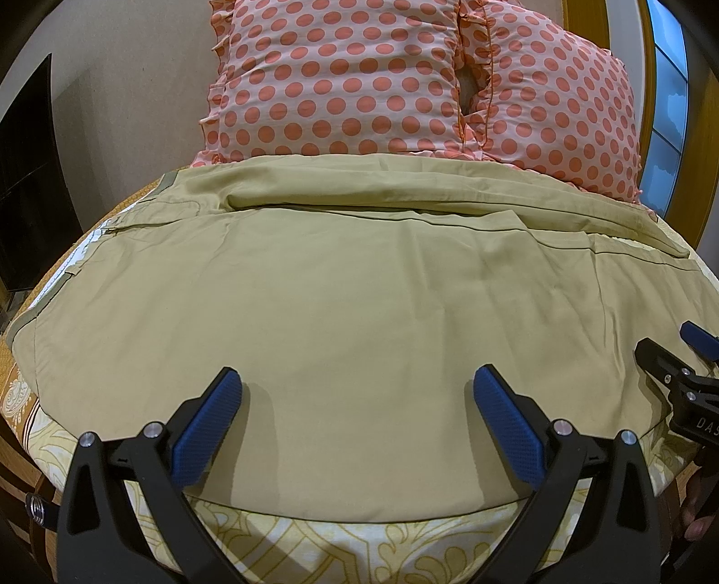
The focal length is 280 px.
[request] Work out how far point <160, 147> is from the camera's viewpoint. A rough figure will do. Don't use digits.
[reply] forty-nine centimetres
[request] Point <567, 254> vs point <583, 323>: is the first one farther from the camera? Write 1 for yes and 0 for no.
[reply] 1
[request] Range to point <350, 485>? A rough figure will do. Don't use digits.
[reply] eight centimetres
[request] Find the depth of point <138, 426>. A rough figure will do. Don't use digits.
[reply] nine centimetres
